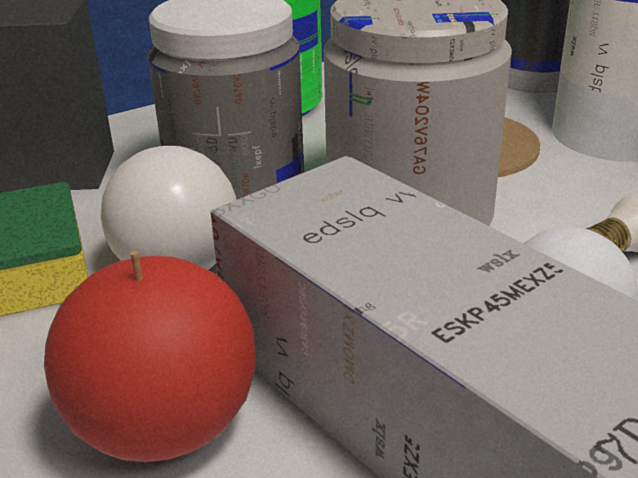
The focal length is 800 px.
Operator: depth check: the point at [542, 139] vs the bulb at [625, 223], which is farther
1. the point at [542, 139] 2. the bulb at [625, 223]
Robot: 1.
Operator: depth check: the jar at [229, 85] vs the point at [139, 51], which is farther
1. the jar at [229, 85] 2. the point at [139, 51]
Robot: 2.
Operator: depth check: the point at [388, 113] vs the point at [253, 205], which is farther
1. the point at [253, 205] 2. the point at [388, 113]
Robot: 2.
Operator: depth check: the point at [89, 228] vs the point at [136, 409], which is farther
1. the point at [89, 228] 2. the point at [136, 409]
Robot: 1.
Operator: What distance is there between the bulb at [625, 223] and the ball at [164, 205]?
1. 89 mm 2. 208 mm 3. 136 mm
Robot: 2.
